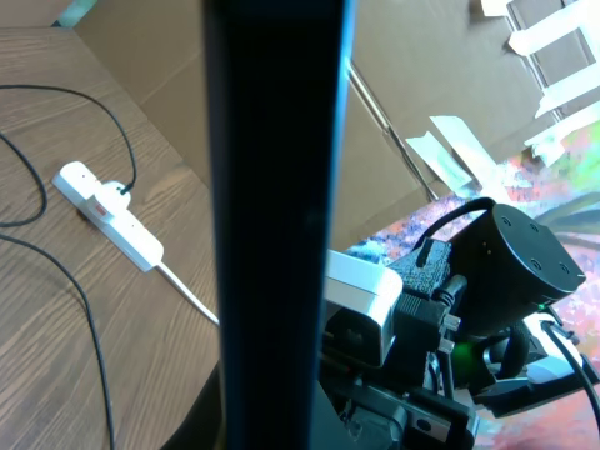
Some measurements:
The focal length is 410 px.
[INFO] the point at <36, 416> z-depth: 396 millimeters
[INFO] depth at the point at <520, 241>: 213 millimeters
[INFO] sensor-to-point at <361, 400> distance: 181 millimeters
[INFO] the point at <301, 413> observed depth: 60 millimeters
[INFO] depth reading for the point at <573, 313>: 1152 millimeters
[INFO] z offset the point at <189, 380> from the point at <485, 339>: 348 millimeters
